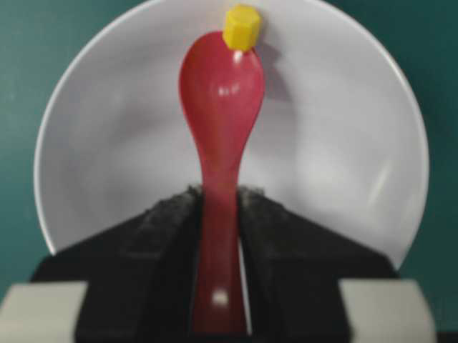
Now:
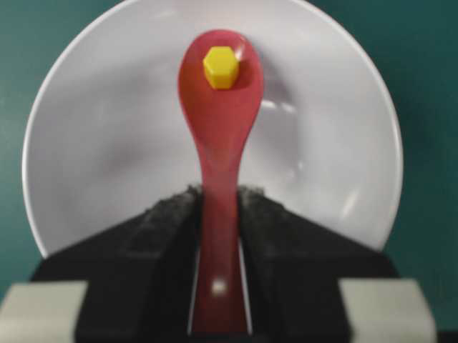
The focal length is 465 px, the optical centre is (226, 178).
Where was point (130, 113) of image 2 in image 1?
[135, 111]
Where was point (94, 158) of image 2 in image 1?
[98, 158]
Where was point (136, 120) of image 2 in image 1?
[141, 117]
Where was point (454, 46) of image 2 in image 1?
out of view
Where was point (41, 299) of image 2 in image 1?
on the gripper
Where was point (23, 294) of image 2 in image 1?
on the gripper
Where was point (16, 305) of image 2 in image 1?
on the gripper
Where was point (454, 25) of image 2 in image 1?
out of view
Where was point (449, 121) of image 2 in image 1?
out of view
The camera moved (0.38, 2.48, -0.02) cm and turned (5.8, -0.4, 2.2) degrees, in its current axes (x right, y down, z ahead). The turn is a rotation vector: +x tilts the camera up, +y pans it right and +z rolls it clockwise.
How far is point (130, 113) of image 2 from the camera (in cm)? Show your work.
Same point in image 1: (135, 111)
Lens distortion: small
Without the rotation = (135, 111) rotated by (-5.8, 0.4, -2.2) degrees = (138, 162)
Disparity in y = 162 - 113 = 49 px
Pixels from centre = 162 - 178 = -16 px
Depth = (focal length × move down - pixels from centre × move ahead) / disparity = (465 × 2.48 - (-16) × (-0.02)) / 49 = (1153.2 - 0.32) / 49 = 1152.88 / 49 = 23.5 cm
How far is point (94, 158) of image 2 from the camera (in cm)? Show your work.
Same point in image 1: (98, 158)
Lens distortion: small
Without the rotation = (98, 158) rotated by (-5.8, 0.4, -2.2) degrees = (102, 210)
Disparity in y = 210 - 158 = 52 px
Pixels from centre = 210 - 178 = 32 px
Depth = (focal length × move down - pixels from centre × move ahead) / disparity = (465 × 2.48 - 32 × (-0.02)) / 52 = (1153.2 - (-0.64)) / 52 = 1153.84 / 52 = 22.2 cm
